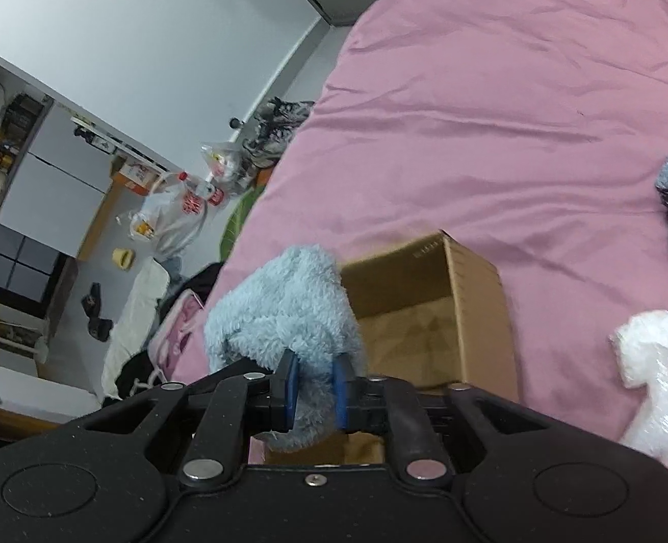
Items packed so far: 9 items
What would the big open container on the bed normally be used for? It is normally used for storing or shipping things.
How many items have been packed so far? So far, 9 items have been packed.
distance from camera to the spot at pixel 201,244 in centimetres? Round it. Leave out the unit. 137
I need to know which is nearer the camera, the spot at pixel 386,350 or the spot at pixel 568,402. spot at pixel 568,402
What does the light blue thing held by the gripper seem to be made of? Soft, fluffy fabric
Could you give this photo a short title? Gripper holding a fluffy cloth on a bed
I want to know how far the open brown cardboard box at 428,309 is from the camera. I need it in centimetres. Round it. Leave out the unit. 30
